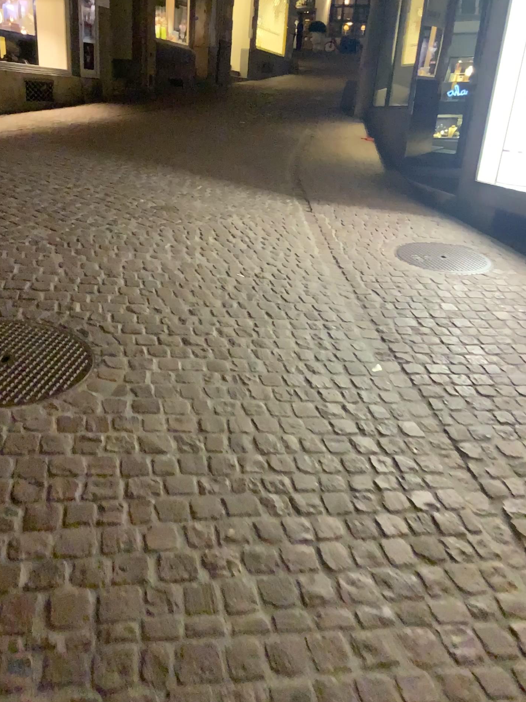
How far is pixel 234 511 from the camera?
1857 mm

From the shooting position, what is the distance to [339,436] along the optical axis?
2316 mm

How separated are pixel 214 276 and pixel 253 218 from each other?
1.36 m

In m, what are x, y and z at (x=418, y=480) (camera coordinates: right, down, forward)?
(0.56, 0.47, 2.14)

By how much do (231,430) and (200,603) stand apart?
78 centimetres

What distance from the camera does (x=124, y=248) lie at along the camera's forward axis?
12.0 feet

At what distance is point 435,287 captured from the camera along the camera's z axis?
152 inches

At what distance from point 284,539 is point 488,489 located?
84cm

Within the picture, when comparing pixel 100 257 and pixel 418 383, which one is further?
pixel 100 257

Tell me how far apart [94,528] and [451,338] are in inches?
87.2

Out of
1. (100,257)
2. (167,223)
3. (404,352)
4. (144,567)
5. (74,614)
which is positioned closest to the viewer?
(74,614)

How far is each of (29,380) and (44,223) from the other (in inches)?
73.9

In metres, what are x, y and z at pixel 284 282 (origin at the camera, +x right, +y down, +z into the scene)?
(0.13, -0.42, 3.67)

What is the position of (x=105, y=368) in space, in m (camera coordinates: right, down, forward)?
(-0.65, 0.07, 2.45)

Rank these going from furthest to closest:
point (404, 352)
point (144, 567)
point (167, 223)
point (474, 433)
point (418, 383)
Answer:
point (167, 223), point (404, 352), point (418, 383), point (474, 433), point (144, 567)

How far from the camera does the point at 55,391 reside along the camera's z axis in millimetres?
2260

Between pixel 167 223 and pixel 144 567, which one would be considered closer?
pixel 144 567

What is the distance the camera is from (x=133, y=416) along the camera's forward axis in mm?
2196

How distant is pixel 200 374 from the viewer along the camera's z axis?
255 centimetres

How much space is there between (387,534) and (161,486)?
0.73 metres

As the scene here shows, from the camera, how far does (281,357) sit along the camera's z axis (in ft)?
9.19

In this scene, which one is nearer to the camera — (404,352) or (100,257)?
(404,352)

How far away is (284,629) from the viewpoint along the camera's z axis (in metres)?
1.51
